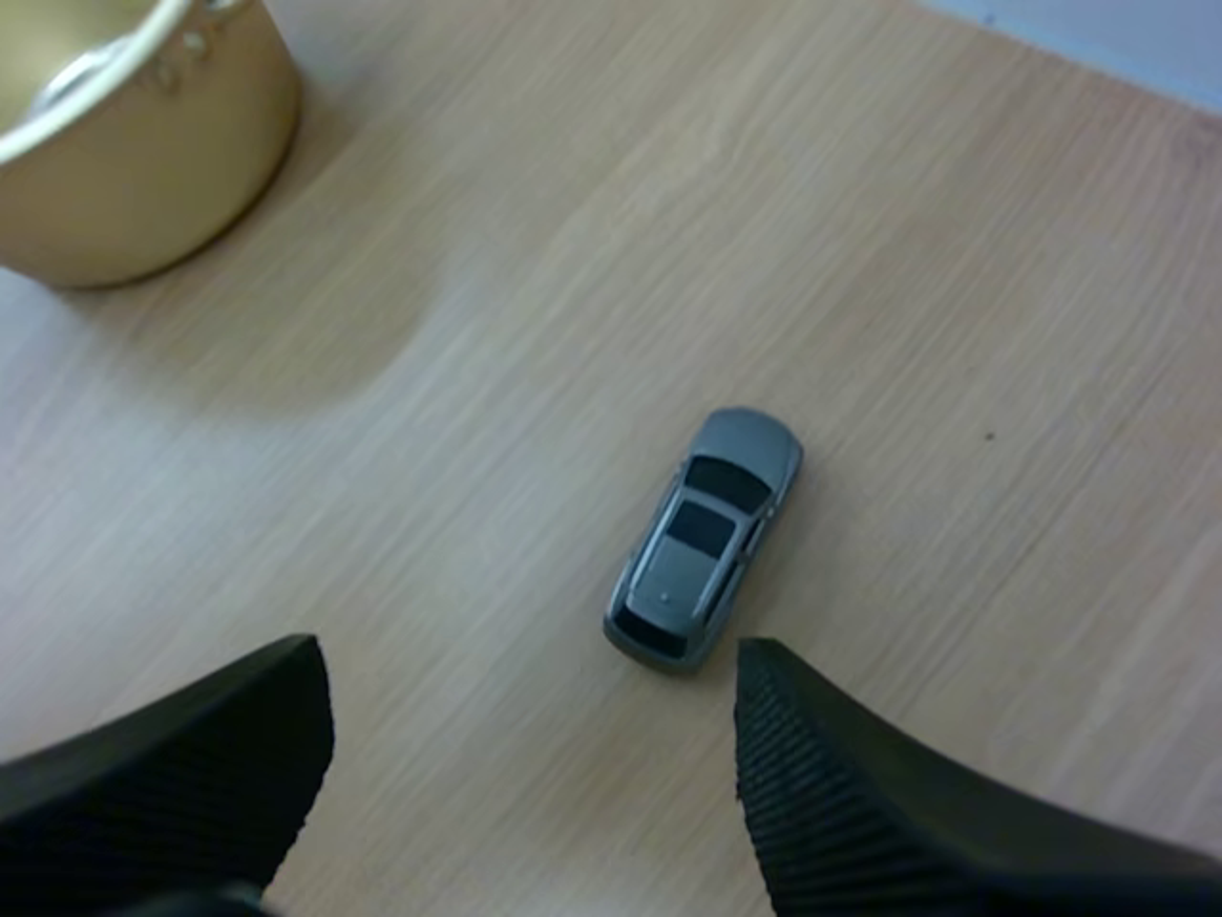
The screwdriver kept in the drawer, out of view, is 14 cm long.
Prompt: real length of the little grey car seen at 705,537?
Response: 2.6 in.

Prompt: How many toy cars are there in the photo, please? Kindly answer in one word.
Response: One

Prompt: Does a 0.41 in opening suffice to grasp the little grey car seen at 705,537 across its width?
Response: No.

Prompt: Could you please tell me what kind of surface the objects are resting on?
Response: They are resting on a light wood-grain surface.

Prompt: Give the depth of the little grey car seen at 705,537 relative to the camera.
Response: 6.7 in.

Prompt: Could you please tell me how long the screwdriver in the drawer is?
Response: The screwdriver in the drawer is 14 cm long.

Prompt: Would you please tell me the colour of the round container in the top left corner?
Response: The round container is gold.

